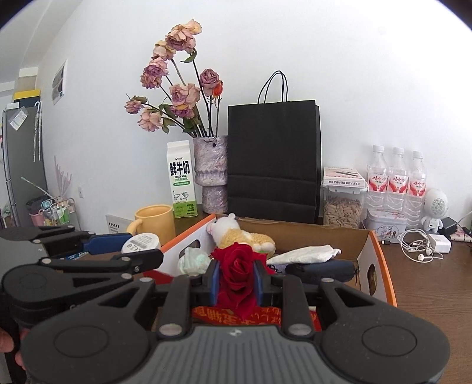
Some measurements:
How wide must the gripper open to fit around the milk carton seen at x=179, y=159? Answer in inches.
2.8 inches
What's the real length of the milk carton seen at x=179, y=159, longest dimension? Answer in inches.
9.1 inches
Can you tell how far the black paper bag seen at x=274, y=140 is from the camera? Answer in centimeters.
53.2 centimeters
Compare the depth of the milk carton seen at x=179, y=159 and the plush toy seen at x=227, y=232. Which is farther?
The milk carton
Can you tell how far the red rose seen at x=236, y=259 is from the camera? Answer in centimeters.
13.8 centimeters
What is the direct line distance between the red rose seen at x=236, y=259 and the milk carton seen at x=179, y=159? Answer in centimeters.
53.8 centimeters
